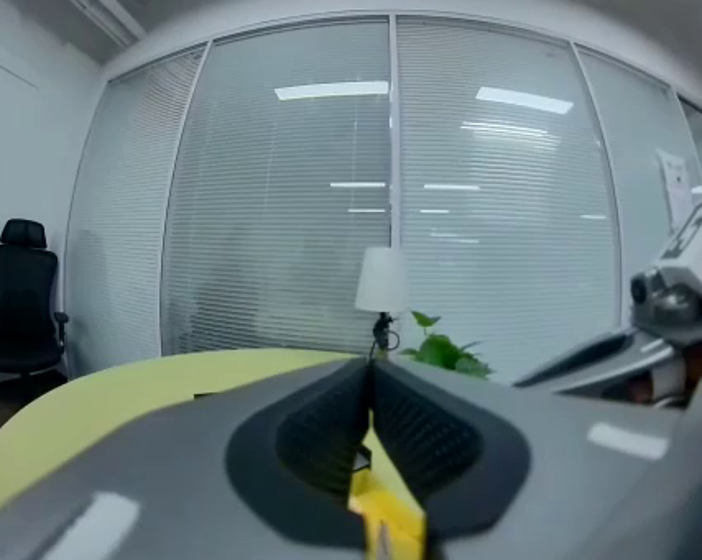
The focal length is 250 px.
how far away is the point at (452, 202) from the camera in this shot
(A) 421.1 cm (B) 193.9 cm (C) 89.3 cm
C

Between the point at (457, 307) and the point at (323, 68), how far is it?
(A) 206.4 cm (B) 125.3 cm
B

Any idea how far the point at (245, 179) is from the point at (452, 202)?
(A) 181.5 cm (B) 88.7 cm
B

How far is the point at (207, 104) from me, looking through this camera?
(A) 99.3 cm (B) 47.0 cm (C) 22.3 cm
A

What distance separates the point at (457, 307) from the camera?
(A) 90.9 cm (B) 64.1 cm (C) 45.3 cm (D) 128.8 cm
A

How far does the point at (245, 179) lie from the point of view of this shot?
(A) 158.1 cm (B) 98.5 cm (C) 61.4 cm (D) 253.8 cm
B

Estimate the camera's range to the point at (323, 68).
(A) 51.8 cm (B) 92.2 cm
B

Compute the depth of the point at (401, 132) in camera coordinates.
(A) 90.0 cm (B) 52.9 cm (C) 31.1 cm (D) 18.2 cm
A

